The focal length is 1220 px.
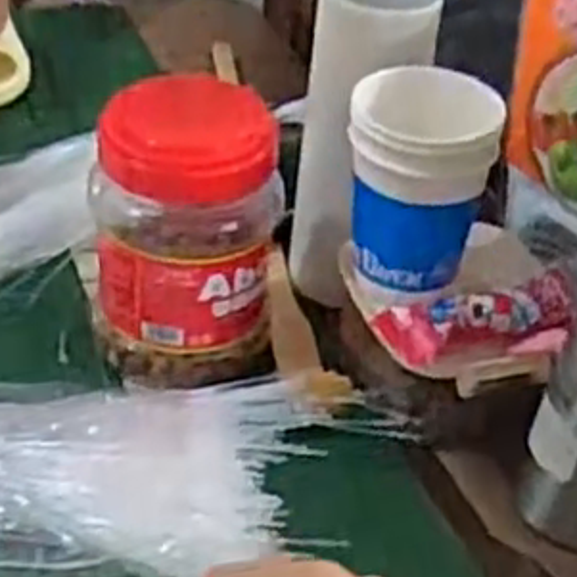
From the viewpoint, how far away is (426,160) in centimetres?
58.5

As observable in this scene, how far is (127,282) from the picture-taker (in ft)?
2.031

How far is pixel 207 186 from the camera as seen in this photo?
0.607 m

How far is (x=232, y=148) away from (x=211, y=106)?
0.89 inches

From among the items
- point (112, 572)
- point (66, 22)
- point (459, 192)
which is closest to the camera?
point (112, 572)

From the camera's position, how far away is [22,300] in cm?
69.6

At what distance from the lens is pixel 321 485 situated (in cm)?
55.5

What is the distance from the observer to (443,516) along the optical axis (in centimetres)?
57.7

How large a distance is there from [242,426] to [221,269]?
8.6 cm

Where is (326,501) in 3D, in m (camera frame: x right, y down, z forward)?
(0.017, 0.096, 0.548)

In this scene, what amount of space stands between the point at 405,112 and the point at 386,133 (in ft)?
0.044

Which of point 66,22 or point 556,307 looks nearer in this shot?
point 556,307

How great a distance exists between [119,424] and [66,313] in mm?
137

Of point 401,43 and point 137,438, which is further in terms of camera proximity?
point 401,43

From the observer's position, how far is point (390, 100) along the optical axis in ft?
1.926

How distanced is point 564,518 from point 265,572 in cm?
20.6

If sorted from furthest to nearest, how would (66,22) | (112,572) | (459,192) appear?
(66,22) → (459,192) → (112,572)

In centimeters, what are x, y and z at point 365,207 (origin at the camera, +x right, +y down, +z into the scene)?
(3.8, -4.0, 60.7)

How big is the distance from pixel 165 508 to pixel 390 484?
111 mm

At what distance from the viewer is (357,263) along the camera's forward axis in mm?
630

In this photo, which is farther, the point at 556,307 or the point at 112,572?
the point at 556,307

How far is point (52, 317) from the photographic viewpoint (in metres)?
0.686

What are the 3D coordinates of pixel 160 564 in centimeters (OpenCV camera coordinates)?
(-5.4, 11.7, 51.1)
